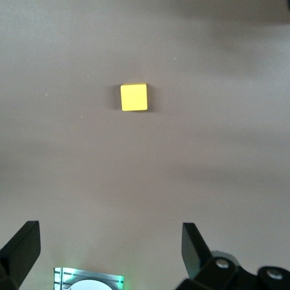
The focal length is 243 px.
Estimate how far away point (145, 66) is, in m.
0.496
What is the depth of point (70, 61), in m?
0.503
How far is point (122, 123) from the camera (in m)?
0.535
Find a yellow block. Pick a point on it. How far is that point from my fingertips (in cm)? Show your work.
Where the fingertips would meet: at (113, 228), depth ≈ 16.4 cm
Yellow block: at (134, 98), depth ≈ 46.7 cm
Ahead = object depth - fingertip depth = 46.7 - 16.4 = 30.3 cm
Right of the fingertips ≈ 2.0 cm
Down from the fingertips ≈ -14.2 cm
Distance = √(ahead² + right² + down²) = √(30.3² + 2.0² + (-14.2)²) = 33.5 cm
